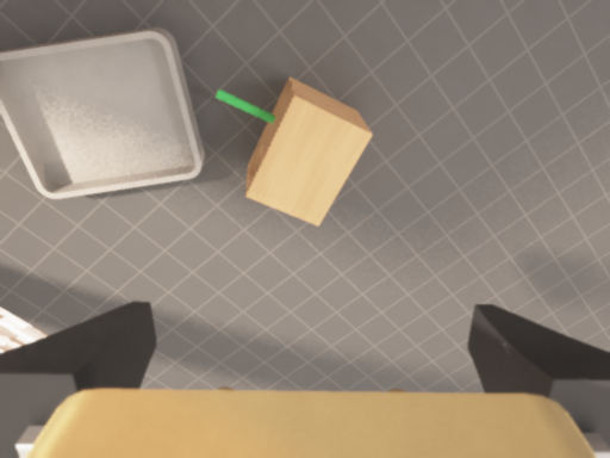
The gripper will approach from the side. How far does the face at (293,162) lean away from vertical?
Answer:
around 90 deg
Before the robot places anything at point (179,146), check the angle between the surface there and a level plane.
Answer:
around 0 deg
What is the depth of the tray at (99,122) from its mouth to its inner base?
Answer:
around 1.4 centimetres
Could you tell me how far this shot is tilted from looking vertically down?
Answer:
around 31 deg
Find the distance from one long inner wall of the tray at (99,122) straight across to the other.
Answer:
around 8.5 centimetres
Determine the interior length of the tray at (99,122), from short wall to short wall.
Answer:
around 10.3 centimetres
